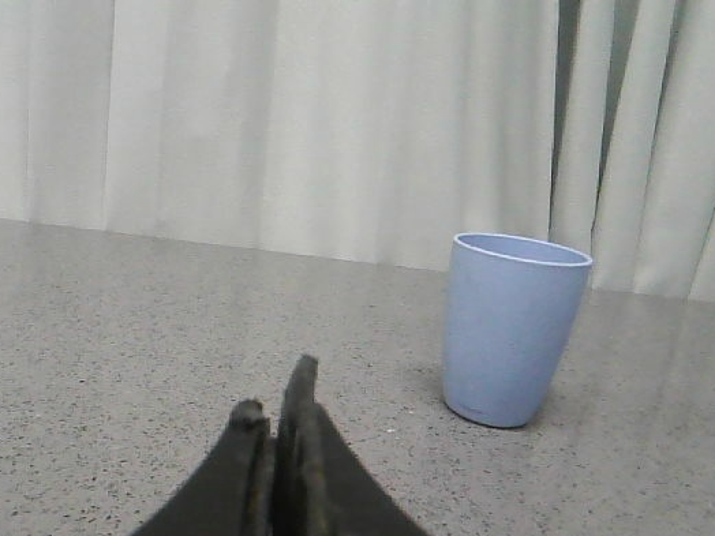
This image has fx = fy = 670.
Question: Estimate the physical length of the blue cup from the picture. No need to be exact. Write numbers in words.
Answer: twelve centimetres

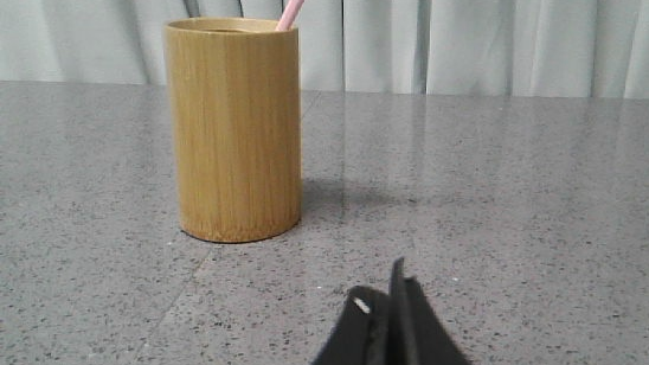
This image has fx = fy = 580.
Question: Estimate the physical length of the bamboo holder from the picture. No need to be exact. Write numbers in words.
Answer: fifteen centimetres

